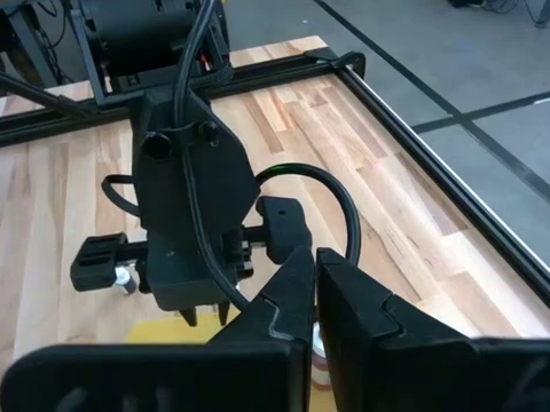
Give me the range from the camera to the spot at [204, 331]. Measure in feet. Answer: 1.2 feet.
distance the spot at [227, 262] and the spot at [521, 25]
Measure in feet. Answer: 11.4 feet.
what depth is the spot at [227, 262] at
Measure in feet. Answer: 0.8 feet.
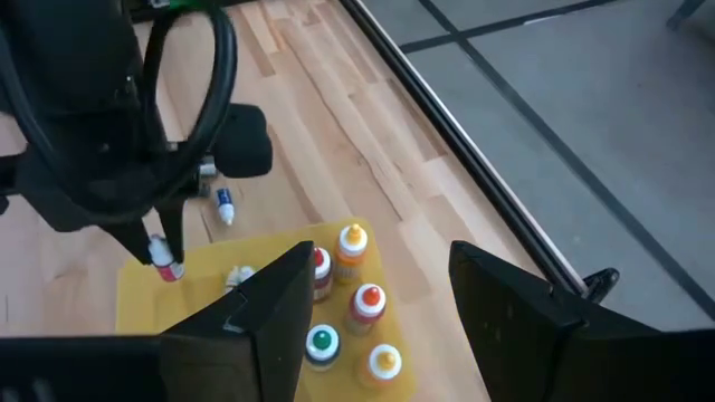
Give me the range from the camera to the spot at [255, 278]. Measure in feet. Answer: 0.3 feet.
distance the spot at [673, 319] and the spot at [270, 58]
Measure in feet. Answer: 5.5 feet.
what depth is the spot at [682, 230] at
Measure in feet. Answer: 5.1 feet.
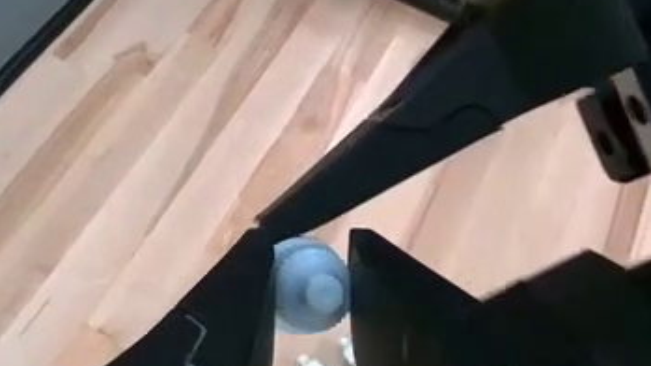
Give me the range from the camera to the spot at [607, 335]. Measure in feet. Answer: 0.4 feet.
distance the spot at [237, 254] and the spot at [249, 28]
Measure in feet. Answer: 1.7 feet.
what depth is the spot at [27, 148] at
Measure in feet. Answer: 1.6 feet.
